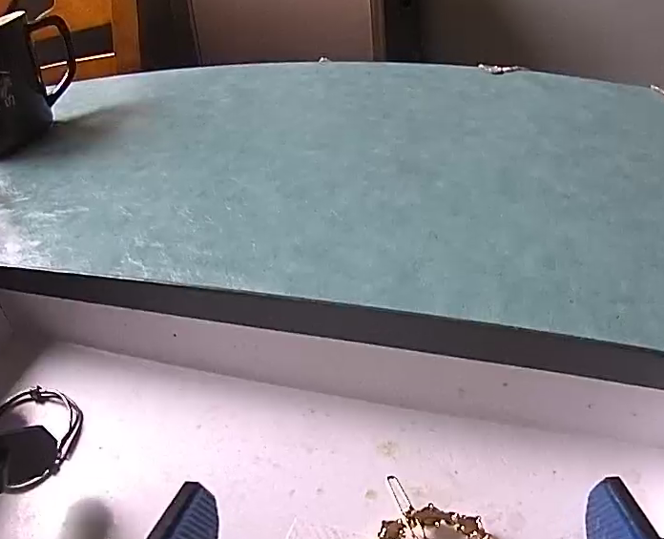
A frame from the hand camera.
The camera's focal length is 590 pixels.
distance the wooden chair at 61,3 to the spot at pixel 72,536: 0.771 m
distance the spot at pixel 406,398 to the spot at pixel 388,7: 1.009 m
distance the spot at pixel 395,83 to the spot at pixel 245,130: 0.130 m
